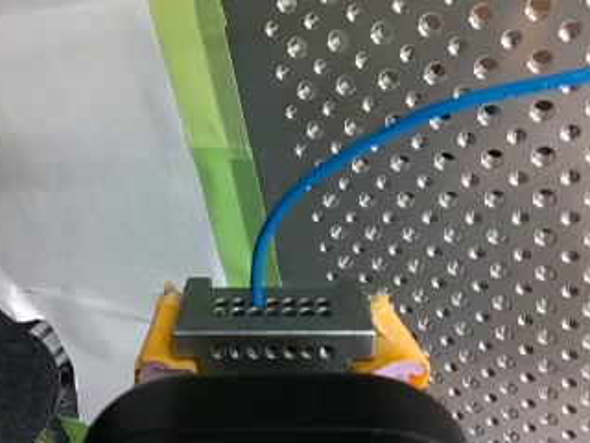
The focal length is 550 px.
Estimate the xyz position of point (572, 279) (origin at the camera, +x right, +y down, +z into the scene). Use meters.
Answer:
(0.128, 0.027, 0.266)

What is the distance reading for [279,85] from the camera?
0.272m

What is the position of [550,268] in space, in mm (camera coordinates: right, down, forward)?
(120, 22, 269)

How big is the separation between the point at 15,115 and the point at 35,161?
0.037 meters

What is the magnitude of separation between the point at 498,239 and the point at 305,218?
99mm

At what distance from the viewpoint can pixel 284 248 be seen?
0.328m

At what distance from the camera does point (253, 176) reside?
12.10 inches

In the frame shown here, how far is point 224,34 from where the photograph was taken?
0.880 feet

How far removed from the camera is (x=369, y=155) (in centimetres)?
27.3

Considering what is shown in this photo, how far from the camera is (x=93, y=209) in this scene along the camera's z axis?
1.306 feet

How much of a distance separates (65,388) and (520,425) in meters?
0.471

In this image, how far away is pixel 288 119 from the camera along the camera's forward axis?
27.9 cm

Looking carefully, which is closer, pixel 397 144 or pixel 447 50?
pixel 447 50

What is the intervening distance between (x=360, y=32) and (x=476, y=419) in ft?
0.776

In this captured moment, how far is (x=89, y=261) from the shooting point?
1.458 ft

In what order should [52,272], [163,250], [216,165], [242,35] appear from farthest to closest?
[52,272]
[163,250]
[216,165]
[242,35]

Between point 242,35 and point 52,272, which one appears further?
point 52,272
